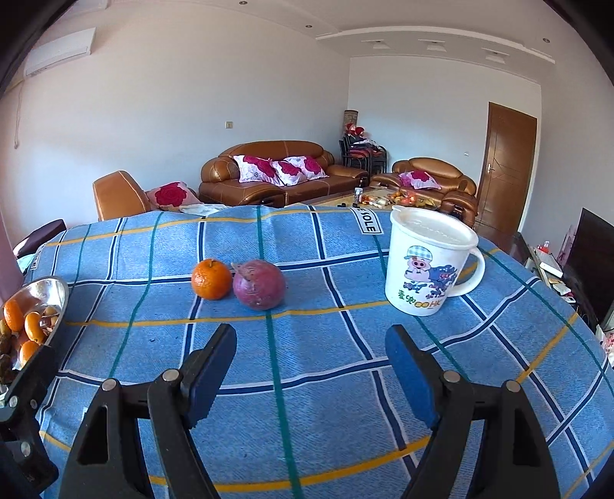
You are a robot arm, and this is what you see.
The range from the camera to the spot at pixel (x=320, y=125) is 3.40 m.
The range from the camera to the spot at pixel (x=232, y=149) is 2.37 m.
The range from the camera to the white cartoon mug near (x=430, y=261) is 0.20 m.
